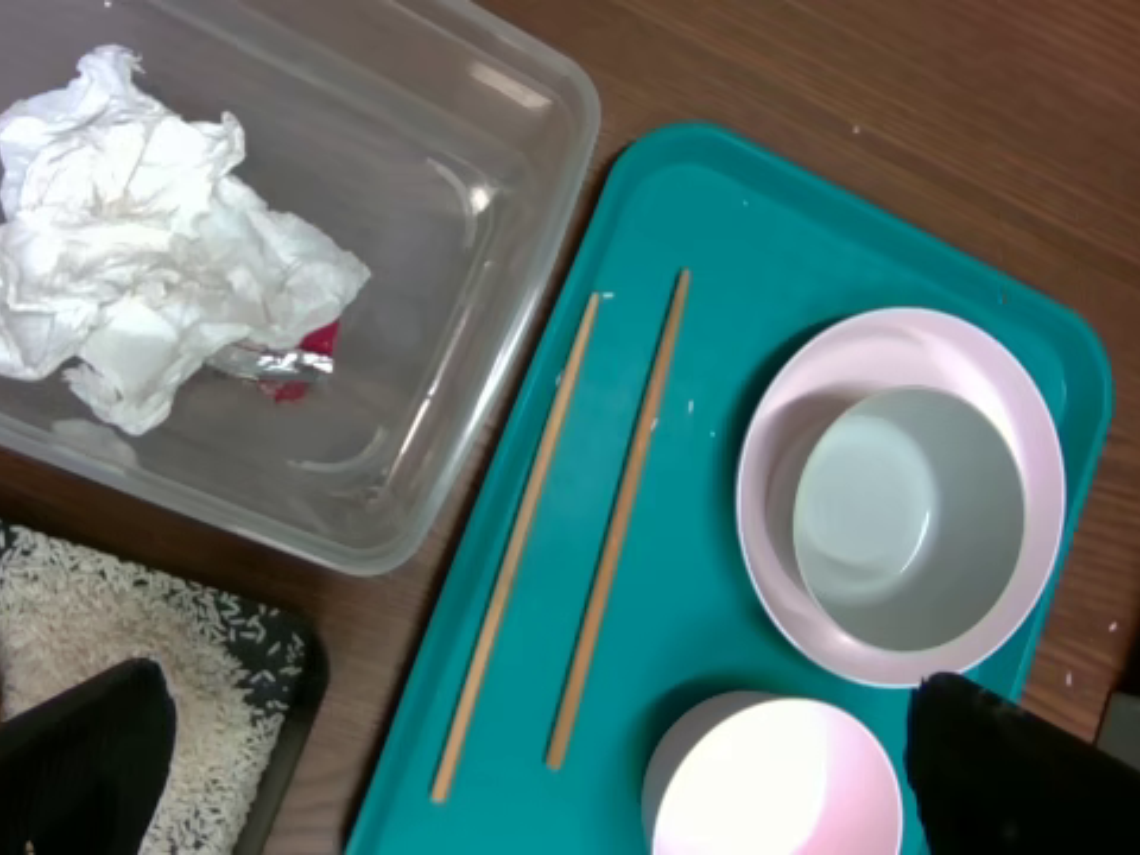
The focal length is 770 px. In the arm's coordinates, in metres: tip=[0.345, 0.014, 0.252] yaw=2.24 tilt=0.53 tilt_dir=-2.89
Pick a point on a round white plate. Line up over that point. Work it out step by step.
Round white plate: at (891, 347)
Going straight down, the gripper lands at: (411, 522)
Error right in the picture: about 0.239 m
Error up in the picture: about 0.084 m
Picture right, in the arm's axes = (cos(yaw), sin(yaw)) = (cos(2.24), sin(2.24)) = (-0.620, 0.784)
Picture up, in the arm's axes = (-sin(yaw), cos(yaw)) = (-0.784, -0.620)
Move = error right * picture right + error up * picture up = 0.239 * (-0.620, 0.784) + 0.084 * (-0.784, -0.620) = (-0.214, 0.135) m
Goal = tip + move = (0.345, 0.014) + (-0.214, 0.135) = (0.131, 0.149) m
Length of the move = sqrt((-0.214)^2 + 0.135^2) = 0.253 m
Lined up before the move (within 0.02 m)? 0.253 >= 0.02, so no
